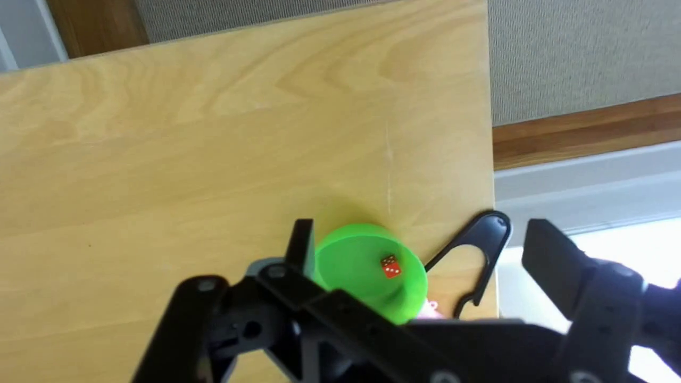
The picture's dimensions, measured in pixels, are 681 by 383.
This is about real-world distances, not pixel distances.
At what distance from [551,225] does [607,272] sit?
0.032 metres

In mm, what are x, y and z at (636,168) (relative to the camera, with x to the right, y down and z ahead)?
(849, -72, 1131)

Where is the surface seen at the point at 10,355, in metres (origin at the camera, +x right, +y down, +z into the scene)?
(-0.374, 0.183, 0.439)

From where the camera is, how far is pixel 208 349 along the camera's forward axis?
0.088 m

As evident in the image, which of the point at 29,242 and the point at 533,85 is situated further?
the point at 533,85

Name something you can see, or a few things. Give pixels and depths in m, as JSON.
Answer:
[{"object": "bowl", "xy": [346, 265], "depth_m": 0.395}, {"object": "die", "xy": [391, 267], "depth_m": 0.378}]

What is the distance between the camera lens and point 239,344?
0.113m

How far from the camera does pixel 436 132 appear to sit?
35.0 centimetres

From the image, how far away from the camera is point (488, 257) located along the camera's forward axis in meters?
0.394

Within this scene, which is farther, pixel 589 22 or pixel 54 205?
pixel 589 22

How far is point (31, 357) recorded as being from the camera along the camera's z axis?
17.35 inches

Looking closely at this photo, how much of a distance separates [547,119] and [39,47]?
4.327ft

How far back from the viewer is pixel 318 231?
0.385 meters

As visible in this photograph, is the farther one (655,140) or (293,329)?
(655,140)

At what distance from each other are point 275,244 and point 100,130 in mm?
187

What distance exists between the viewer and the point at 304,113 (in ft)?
1.123

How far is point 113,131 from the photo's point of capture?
34.6 cm

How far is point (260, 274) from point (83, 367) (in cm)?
46.4
